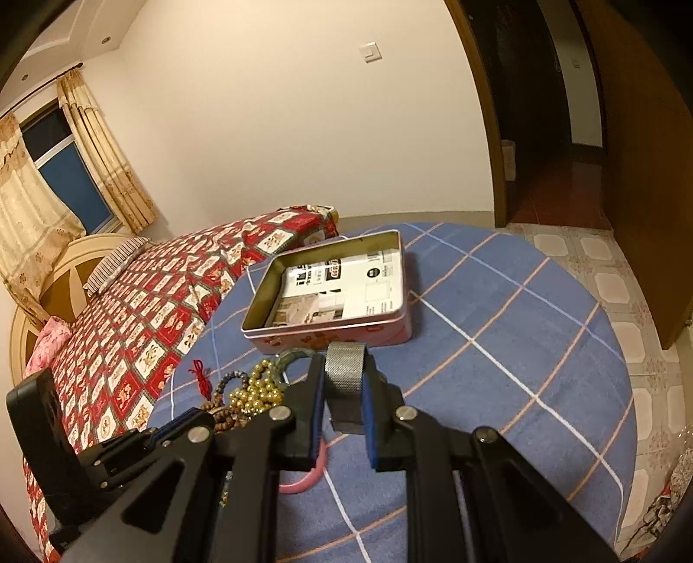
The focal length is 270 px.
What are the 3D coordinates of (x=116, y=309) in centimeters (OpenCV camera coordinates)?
(-95.5, 5.7, 84.3)

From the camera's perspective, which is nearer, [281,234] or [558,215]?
[281,234]

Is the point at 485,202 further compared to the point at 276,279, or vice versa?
the point at 485,202

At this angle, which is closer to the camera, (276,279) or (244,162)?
(276,279)

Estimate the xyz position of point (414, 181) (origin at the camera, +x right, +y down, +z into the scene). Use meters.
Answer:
(0.418, -0.628, 1.320)

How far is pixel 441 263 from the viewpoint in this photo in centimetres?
33.2

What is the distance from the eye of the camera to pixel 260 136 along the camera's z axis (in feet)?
4.735

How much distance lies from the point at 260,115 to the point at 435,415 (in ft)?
5.785

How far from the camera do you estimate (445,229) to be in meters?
0.375

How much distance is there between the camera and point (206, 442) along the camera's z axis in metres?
0.061

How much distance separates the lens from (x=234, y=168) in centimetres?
171.1

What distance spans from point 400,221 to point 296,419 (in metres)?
1.598

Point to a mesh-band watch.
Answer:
(344, 381)

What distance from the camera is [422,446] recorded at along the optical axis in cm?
6.2

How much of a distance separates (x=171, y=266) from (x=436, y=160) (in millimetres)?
1314

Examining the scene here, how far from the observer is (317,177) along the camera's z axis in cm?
154.1

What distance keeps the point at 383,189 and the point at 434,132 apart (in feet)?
1.525

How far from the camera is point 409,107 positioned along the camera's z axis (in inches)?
39.99

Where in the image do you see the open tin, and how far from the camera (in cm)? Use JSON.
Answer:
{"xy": [334, 295], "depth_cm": 36.7}
